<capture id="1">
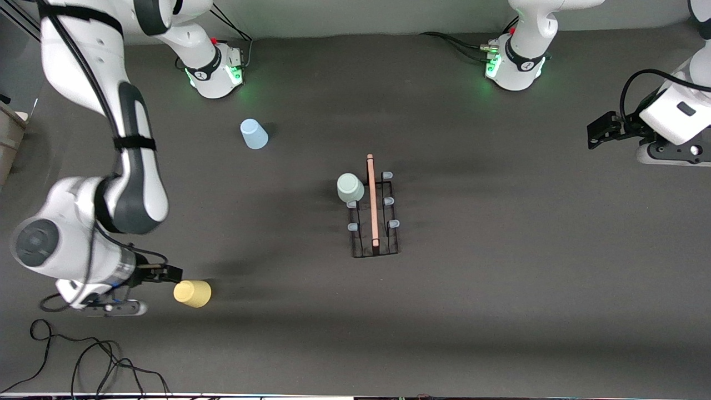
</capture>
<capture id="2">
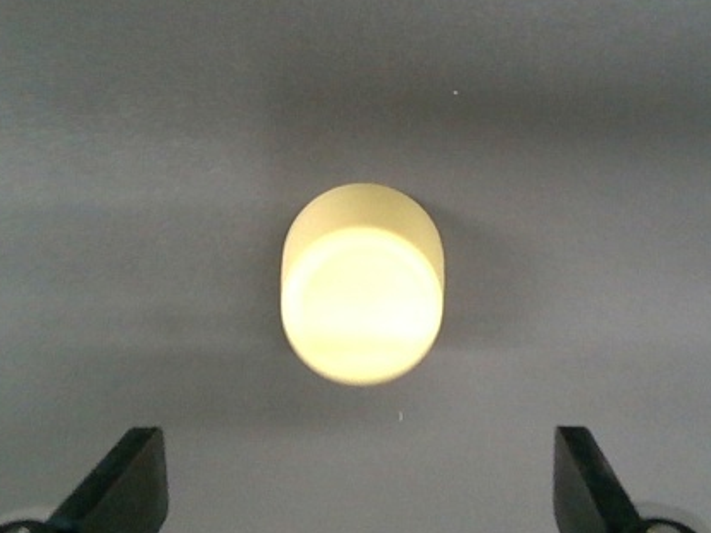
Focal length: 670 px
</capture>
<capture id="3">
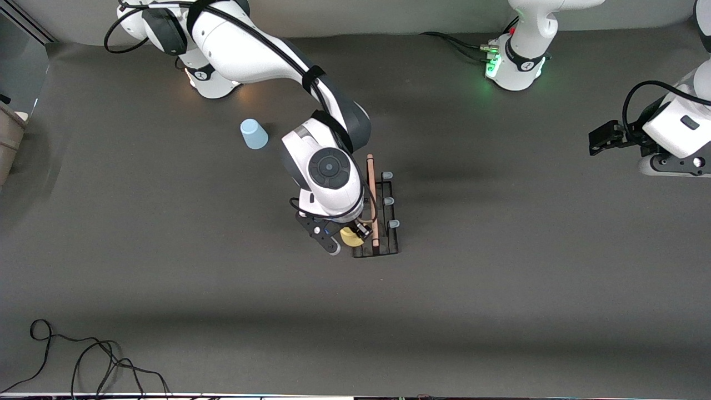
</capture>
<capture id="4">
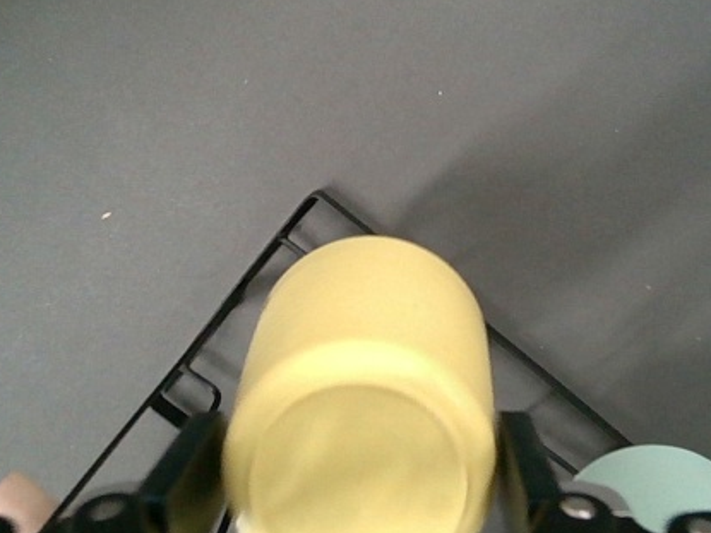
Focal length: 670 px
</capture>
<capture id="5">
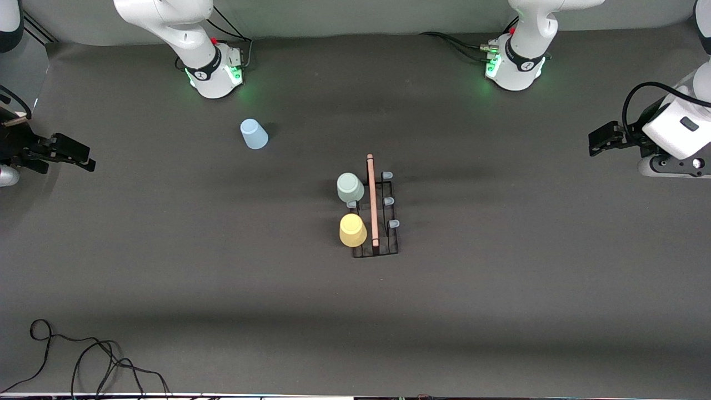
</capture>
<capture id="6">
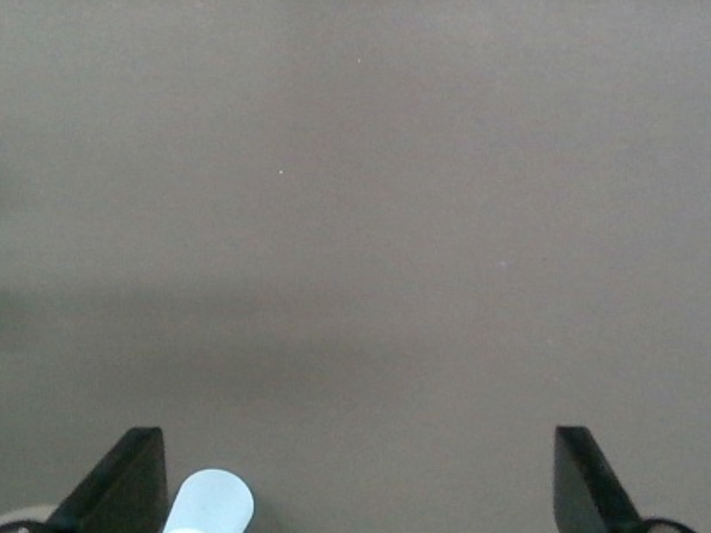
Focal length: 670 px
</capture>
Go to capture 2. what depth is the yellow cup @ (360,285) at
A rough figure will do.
229 mm.
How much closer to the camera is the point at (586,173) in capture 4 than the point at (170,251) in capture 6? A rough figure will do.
328 mm.
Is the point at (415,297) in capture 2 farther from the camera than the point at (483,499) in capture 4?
Yes.
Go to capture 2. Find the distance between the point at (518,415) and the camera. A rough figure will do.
330 mm.
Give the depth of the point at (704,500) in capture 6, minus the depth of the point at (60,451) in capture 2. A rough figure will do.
306 mm.
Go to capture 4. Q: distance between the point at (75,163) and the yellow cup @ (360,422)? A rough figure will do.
225 mm.
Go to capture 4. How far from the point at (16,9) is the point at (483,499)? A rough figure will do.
281 mm.
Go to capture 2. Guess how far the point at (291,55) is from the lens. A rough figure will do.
297 mm.
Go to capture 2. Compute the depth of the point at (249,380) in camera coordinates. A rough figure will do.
328 mm.
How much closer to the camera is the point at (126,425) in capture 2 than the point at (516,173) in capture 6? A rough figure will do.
242 mm.
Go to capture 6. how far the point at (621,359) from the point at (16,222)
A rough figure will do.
573 mm.
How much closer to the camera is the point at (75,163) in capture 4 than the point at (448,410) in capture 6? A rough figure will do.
332 mm.
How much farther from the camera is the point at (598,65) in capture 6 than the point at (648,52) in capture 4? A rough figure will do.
272 mm.
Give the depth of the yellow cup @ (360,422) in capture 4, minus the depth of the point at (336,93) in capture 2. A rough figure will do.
-162 mm.
